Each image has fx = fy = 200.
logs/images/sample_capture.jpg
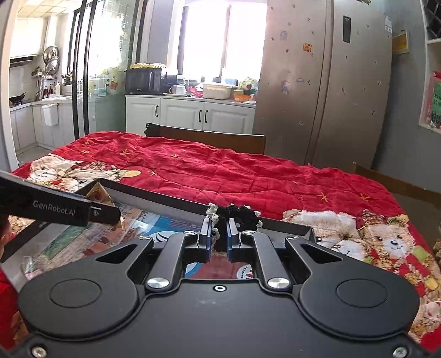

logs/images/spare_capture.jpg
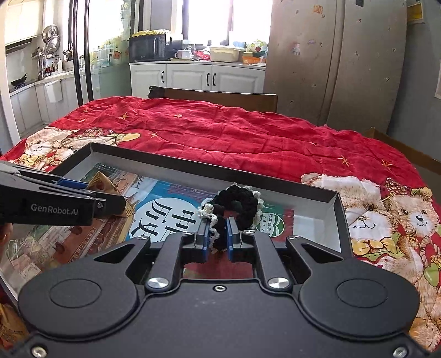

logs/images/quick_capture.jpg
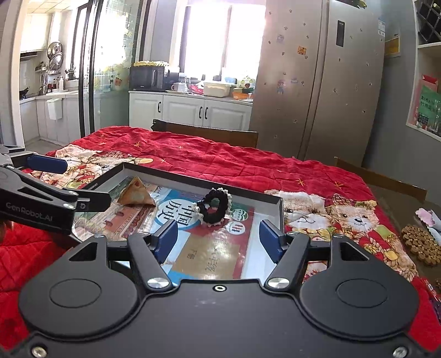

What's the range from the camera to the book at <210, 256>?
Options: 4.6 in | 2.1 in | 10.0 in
10.0 in
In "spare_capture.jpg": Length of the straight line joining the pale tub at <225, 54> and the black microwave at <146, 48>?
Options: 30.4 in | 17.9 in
30.4 in
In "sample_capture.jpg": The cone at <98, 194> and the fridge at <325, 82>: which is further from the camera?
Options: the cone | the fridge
the fridge
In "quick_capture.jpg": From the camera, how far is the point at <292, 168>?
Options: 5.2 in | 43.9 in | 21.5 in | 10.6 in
21.5 in
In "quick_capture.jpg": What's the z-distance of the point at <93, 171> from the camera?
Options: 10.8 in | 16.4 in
16.4 in
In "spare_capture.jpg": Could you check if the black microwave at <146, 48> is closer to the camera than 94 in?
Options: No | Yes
Yes
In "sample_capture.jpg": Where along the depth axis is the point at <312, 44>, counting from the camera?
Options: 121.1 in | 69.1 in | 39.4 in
39.4 in
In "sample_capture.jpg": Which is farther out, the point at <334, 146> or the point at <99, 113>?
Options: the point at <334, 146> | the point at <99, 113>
the point at <99, 113>
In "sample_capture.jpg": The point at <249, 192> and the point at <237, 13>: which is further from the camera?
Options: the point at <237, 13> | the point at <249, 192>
the point at <237, 13>
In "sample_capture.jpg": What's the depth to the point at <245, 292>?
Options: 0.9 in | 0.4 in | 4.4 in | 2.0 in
2.0 in
